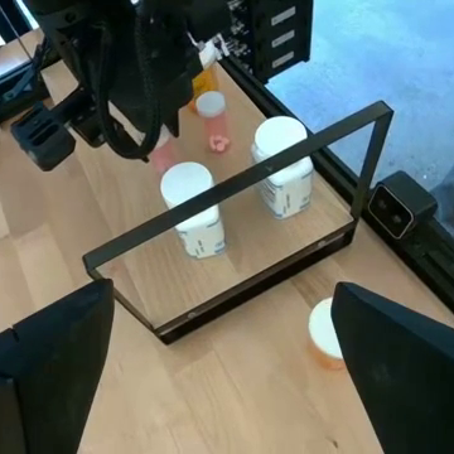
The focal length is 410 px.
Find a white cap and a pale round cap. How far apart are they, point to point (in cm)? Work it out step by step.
White cap: at (280, 133), depth ≈ 31.0 cm
Pale round cap: at (319, 325), depth ≈ 29.9 cm
Offset in the image plane ≈ 14.7 cm
Depth offset = 31.0 − 29.9 = 1.1 cm
Straight-line distance = √(offset in the image plane² + depth offset²) = √(14.7² + 1.1²) = 14.7 cm
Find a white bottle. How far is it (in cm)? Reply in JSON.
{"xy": [286, 188], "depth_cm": 32.5}
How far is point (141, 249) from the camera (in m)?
0.385
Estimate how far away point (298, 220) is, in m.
0.365
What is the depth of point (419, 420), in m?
0.072
